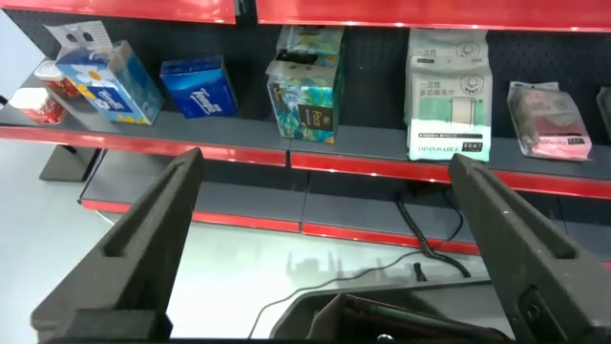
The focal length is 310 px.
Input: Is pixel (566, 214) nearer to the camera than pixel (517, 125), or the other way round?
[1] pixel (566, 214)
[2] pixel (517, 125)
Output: [2] pixel (517, 125)
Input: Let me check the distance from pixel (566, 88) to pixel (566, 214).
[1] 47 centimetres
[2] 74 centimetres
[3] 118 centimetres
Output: [1] 47 centimetres
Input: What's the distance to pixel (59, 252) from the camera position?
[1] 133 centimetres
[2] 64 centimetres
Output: [1] 133 centimetres
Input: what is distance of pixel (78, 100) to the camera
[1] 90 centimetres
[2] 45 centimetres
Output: [1] 90 centimetres
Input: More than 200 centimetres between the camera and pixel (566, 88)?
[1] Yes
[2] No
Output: [2] No
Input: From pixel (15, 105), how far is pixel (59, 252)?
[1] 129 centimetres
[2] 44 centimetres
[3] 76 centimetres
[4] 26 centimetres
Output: [3] 76 centimetres
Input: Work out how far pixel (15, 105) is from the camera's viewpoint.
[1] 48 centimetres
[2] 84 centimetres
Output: [2] 84 centimetres
